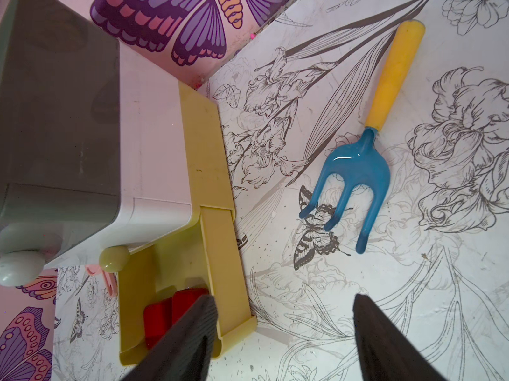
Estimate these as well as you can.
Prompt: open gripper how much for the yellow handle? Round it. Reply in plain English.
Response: Maybe 2 cm.

